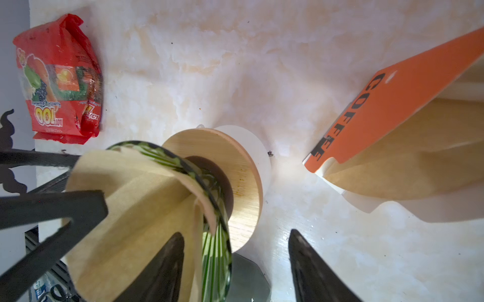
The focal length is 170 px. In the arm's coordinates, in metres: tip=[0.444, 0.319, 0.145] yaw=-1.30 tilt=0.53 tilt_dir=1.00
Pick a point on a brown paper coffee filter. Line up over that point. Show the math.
Brown paper coffee filter: at (131, 188)
Where the gripper would land: (248, 214)
Gap right in the image ≈ -0.066 m
Gap up in the image ≈ 0.023 m
Image right, in the arm's axes = (cos(yaw), sin(yaw)) = (cos(-1.30), sin(-1.30)) = (0.267, -0.964)
Image up, in the arm's axes = (-sin(yaw), cos(yaw)) = (0.964, 0.267)
Move = gap right × image right + gap up × image up = -0.066 × (0.267, -0.964) + 0.023 × (0.964, 0.267) = (0.005, 0.070) m
Goal = tip + move = (0.444, 0.319) + (0.005, 0.070) = (0.449, 0.389) m
Length of the move = √(0.005² + 0.070²) = 0.070 m
Lined up before the move (within 0.02 m)? 0.070 ≥ 0.02, so no
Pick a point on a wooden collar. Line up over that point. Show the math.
Wooden collar: at (243, 172)
Where the gripper would land: (248, 214)
Gap right in the image ≈ -0.003 m
Gap up in the image ≈ 0.029 m
Image right, in the arm's axes = (cos(yaw), sin(yaw)) = (cos(-1.30), sin(-1.30)) = (0.267, -0.964)
Image up, in the arm's axes = (-sin(yaw), cos(yaw)) = (0.964, 0.267)
Move = gap right × image right + gap up × image up = -0.003 × (0.267, -0.964) + 0.029 × (0.964, 0.267) = (0.027, 0.011) m
Goal = tip + move = (0.444, 0.319) + (0.027, 0.011) = (0.471, 0.330) m
Length of the move = √(0.027² + 0.011²) = 0.029 m
Lined up before the move (within 0.02 m)? 0.029 ≥ 0.02, so no
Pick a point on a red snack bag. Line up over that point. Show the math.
Red snack bag: at (58, 86)
Where the gripper would land: (248, 214)
Gap right in the image ≈ -0.316 m
Gap up in the image ≈ 0.120 m
Image right, in the arm's axes = (cos(yaw), sin(yaw)) = (cos(-1.30), sin(-1.30)) = (0.267, -0.964)
Image up, in the arm's axes = (-sin(yaw), cos(yaw)) = (0.964, 0.267)
Move = gap right × image right + gap up × image up = -0.316 × (0.267, -0.964) + 0.120 × (0.964, 0.267) = (0.031, 0.337) m
Goal = tip + move = (0.444, 0.319) + (0.031, 0.337) = (0.475, 0.656) m
Length of the move = √(0.031² + 0.337²) = 0.338 m
Lined up before the move (within 0.02 m)? 0.338 ≥ 0.02, so no
